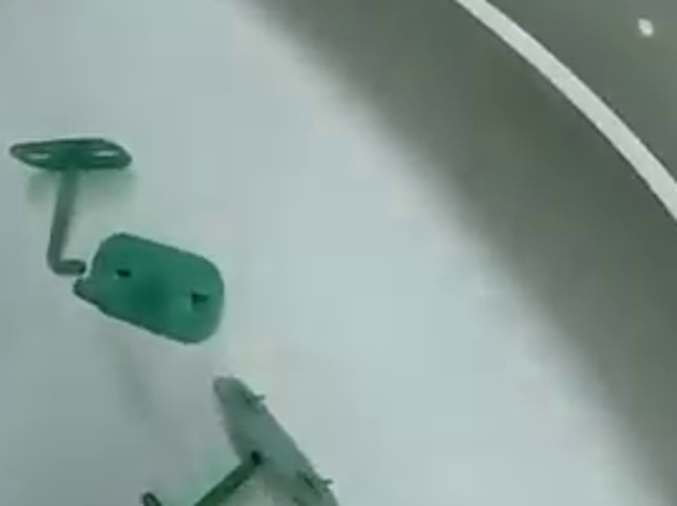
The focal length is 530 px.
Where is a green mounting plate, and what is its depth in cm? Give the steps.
Pixel: (167, 293)
Edge pixels: (139, 325), (168, 247)
Apparent span = √((168 − 139)² + (325 − 247)²) = 83 px
Physical span ≈ 2.4 cm
Depth = focal length × physical span / apparent span = 530 × 2.4 / 83 = 15.3 cm
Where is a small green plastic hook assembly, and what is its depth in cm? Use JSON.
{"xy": [71, 157], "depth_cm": 16.9}
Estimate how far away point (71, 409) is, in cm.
14.9
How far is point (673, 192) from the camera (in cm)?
14.1
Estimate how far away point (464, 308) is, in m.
0.144
